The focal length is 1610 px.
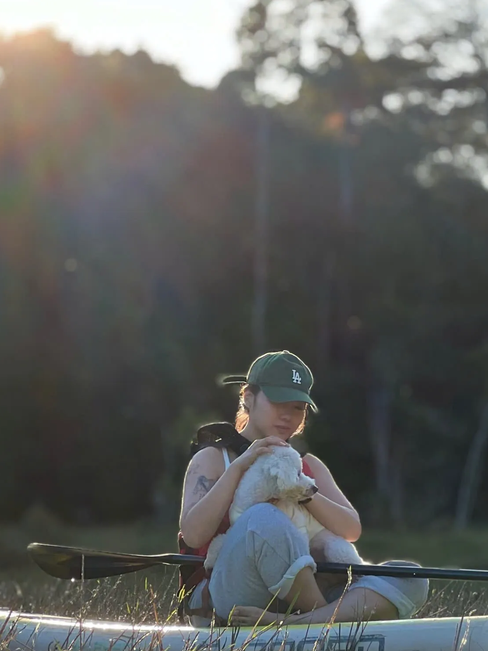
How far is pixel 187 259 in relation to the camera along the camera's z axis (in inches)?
1193

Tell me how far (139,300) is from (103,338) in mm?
1599

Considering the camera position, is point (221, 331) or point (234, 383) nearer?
point (234, 383)

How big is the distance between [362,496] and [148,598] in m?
21.7

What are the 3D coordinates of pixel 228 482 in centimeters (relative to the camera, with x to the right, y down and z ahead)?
(-6, 58, 591)

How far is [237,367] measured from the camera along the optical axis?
29.1 meters

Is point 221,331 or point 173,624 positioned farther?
point 221,331

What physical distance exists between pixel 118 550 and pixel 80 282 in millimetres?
9676

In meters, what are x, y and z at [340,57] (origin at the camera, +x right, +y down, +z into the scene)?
(1.81, -4.98, 30.09)

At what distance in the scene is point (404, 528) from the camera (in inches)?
1000

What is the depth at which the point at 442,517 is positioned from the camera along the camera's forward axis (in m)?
28.6

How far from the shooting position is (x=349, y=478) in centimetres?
2943

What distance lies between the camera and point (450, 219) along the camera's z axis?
32568mm

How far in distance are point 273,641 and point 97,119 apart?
80.6 feet

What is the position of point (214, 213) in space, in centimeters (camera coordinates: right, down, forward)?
(-55, -211, 3036)

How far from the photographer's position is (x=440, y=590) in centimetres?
781

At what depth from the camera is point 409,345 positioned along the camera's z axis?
29815mm

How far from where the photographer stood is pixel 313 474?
20.9 feet

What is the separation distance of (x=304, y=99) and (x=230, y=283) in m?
3.76

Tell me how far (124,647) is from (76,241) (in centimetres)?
2290

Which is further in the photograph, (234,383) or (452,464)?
(452,464)
